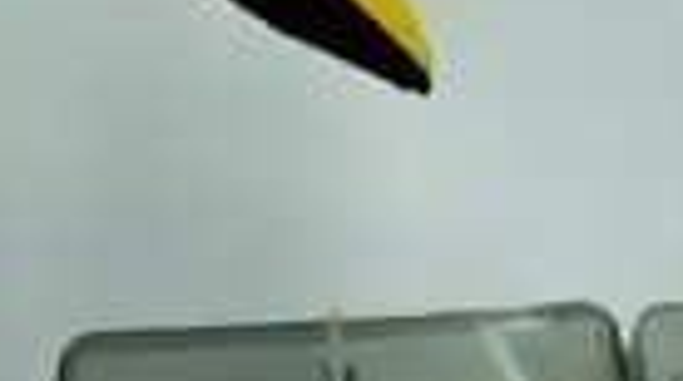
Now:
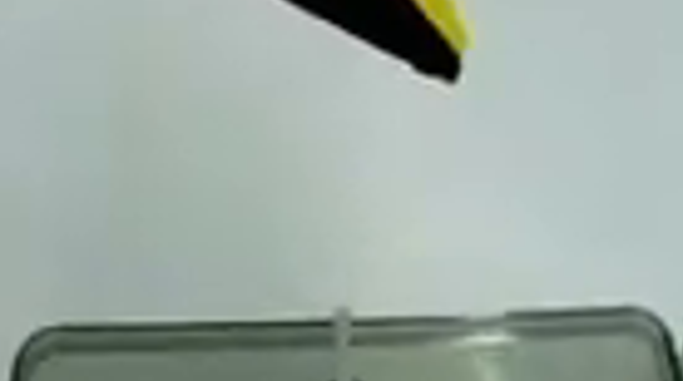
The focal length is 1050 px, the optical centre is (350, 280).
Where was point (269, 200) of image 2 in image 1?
[275, 188]
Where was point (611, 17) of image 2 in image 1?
out of view
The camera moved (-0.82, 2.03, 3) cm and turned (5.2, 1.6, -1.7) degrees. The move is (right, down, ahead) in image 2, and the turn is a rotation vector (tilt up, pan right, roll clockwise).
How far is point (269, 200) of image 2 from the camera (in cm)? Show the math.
Same point in image 1: (275, 188)
Lens distortion: small
Corrected for the turn = (275, 188) rotated by (-5.2, -1.6, 1.7) degrees = (247, 281)
Shift in y = 281 − 200 = 81 px
Pixels from centre = 281 − 280 = 1 px
Depth = (focal length × move down − pixels from centre × move ahead) / shift = (1050 × 2.03 − 1 × 3) / 81 = (2131.5 − 3) / 81 = 2128.5 / 81 = 26.3 cm
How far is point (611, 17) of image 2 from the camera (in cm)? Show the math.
Same point in image 1: out of view, so can't triangulate
Depth by eye ≈ 30.5 cm
